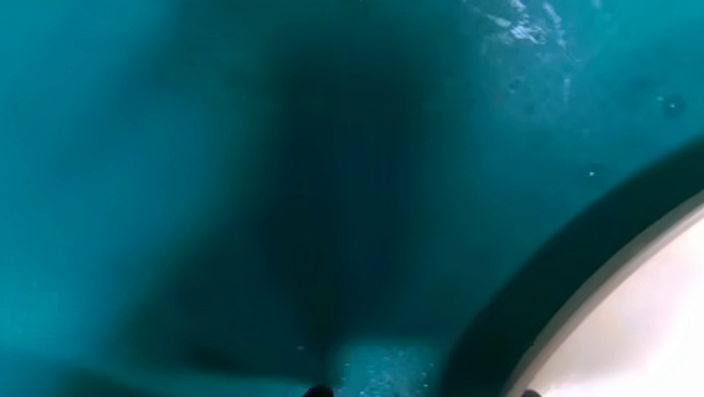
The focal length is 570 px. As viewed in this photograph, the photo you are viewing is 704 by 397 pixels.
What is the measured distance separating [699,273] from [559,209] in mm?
27

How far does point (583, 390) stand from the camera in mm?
97

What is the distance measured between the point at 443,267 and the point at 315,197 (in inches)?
1.01

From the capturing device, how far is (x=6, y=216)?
0.107 meters

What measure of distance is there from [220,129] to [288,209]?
0.058 ft

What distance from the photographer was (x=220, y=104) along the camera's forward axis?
0.099 metres

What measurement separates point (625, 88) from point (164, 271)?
86 millimetres

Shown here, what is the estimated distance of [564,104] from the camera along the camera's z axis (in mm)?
94

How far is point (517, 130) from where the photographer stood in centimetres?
9.5

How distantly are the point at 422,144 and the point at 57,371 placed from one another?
3.10 inches

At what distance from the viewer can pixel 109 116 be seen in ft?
0.330

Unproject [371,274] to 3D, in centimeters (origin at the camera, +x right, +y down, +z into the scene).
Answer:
(0.4, 1.4, 10.2)

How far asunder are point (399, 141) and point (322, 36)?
0.070ft

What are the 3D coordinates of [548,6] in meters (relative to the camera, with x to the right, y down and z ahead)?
(0.032, -0.032, 0.091)

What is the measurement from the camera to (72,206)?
10.5 centimetres

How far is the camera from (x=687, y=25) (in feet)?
0.292

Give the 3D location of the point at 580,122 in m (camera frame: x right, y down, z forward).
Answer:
(0.039, -0.013, 0.094)

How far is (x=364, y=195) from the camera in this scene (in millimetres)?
99
